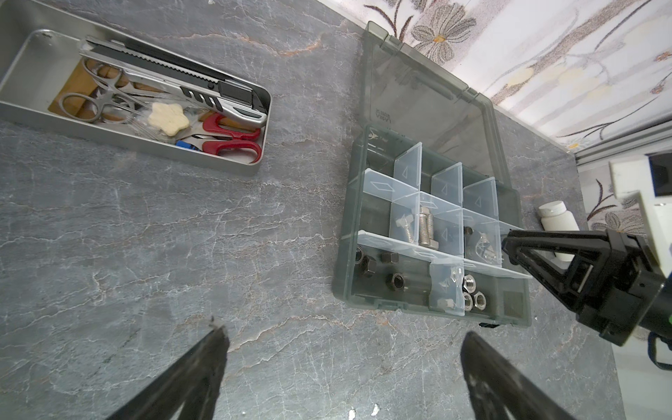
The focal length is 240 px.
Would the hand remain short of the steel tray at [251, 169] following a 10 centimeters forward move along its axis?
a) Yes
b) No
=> a) Yes
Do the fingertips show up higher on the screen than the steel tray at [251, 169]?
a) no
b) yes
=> a) no
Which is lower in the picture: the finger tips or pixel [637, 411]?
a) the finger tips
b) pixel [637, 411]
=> b) pixel [637, 411]
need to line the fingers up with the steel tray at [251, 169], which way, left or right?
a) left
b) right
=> a) left
